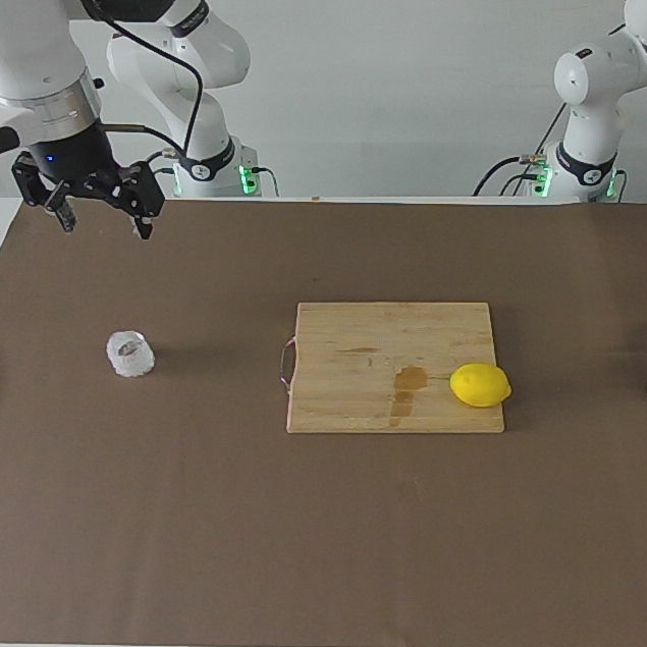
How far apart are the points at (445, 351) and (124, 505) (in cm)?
53.2
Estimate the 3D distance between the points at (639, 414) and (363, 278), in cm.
51.5
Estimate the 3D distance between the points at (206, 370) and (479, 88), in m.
1.184
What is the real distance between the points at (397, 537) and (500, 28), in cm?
132.4
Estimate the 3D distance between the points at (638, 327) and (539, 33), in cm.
93.7
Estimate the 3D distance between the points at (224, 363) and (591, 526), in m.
0.611
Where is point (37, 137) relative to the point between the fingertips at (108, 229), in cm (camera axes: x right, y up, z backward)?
1.2, 6.0, 17.6
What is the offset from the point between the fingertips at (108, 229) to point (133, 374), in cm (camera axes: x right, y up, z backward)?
-6.9, -19.5, -25.0
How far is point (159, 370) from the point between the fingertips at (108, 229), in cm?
33.3
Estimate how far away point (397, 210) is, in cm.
124.4
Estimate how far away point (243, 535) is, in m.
0.863
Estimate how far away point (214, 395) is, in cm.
99.0
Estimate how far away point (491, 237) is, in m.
1.205
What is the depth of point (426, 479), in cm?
91.5
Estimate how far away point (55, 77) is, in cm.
54.4
